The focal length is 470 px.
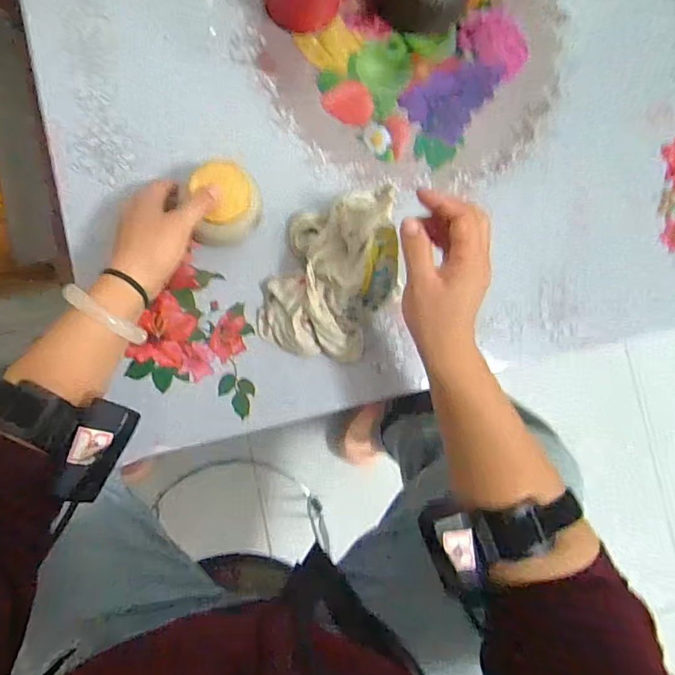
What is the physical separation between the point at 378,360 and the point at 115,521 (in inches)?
11.83

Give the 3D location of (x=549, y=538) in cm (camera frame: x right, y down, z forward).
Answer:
(15.2, 14.5, 37.2)

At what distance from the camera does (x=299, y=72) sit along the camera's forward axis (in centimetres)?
48.7

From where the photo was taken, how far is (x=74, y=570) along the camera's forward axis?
40.7 cm

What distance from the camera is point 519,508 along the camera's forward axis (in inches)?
14.73

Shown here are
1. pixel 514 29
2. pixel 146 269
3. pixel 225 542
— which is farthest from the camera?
pixel 225 542

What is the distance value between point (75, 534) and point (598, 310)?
1.972 ft

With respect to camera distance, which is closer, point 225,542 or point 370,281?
point 370,281

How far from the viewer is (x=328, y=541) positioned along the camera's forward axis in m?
0.882

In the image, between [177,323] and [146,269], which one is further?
[177,323]

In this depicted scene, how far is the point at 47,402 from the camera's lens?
31.6cm

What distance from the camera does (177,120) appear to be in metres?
0.461

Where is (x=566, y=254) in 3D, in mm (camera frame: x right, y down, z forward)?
(255, -96, 549)

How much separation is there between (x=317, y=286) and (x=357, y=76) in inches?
9.69

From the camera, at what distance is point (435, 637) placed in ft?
1.692

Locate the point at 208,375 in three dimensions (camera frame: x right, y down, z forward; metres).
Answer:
(-0.131, 0.037, 0.468)

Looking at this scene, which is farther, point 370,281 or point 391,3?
point 391,3

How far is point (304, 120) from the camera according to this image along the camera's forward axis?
488mm

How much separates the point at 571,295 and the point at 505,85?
9.83 inches

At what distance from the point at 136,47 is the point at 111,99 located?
0.063 m

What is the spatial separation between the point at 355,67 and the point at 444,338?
328mm

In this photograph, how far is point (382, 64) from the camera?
1.647ft

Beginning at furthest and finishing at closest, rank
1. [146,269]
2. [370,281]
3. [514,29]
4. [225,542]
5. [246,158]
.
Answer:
[225,542], [514,29], [246,158], [370,281], [146,269]
